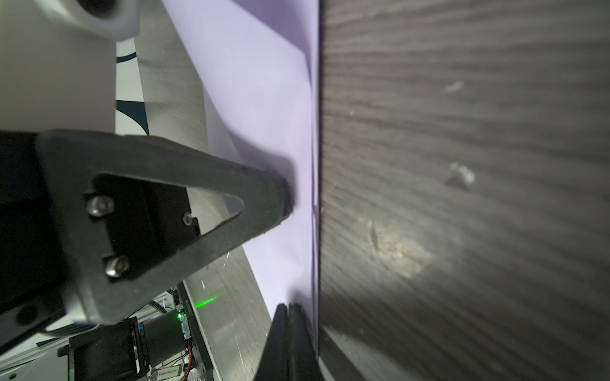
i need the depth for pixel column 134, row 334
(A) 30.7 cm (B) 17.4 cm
A
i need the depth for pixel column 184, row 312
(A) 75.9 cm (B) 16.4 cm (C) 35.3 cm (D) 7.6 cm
C
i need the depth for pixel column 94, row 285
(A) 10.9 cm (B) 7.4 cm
B
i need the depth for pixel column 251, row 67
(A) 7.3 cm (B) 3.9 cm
A
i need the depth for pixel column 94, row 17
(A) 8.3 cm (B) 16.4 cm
A
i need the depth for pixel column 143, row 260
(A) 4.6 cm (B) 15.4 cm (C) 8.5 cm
C
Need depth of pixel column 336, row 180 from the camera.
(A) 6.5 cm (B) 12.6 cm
A
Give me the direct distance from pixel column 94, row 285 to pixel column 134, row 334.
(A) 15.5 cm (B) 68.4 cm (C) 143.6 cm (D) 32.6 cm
D
